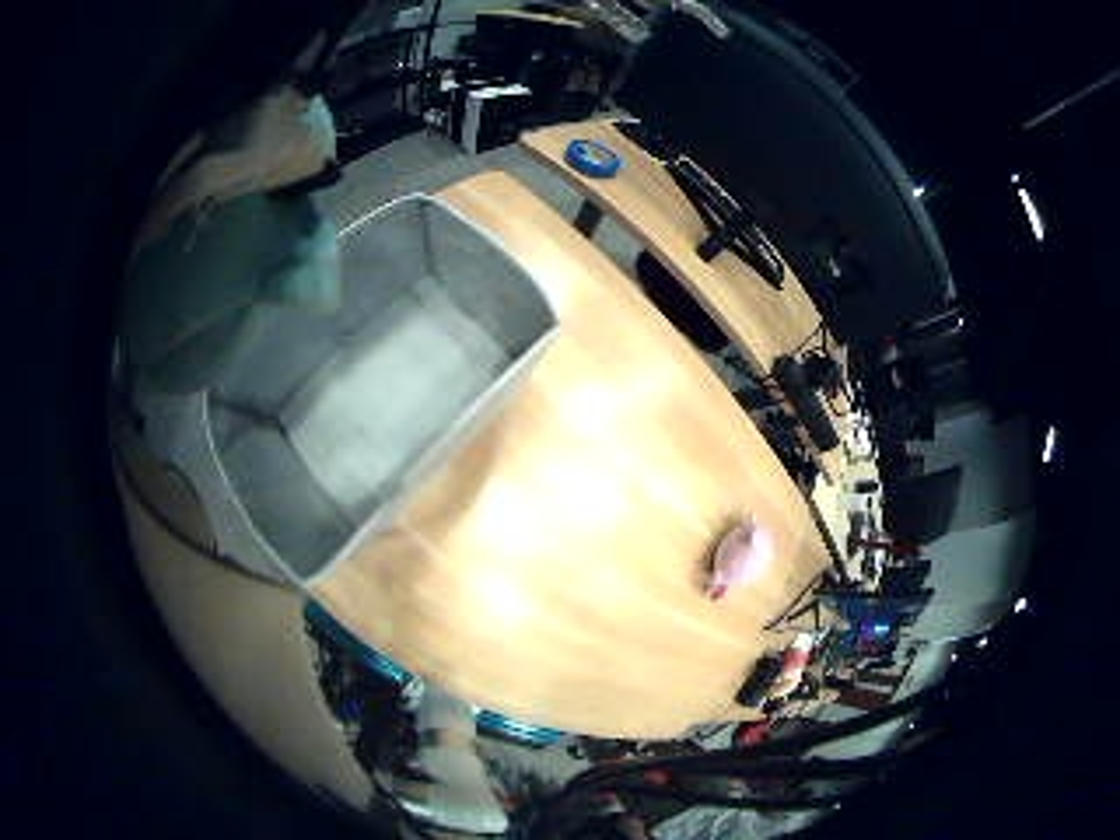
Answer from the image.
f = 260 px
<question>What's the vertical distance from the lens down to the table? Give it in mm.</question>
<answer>367 mm.</answer>
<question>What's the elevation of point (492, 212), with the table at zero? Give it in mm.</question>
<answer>0 mm.</answer>
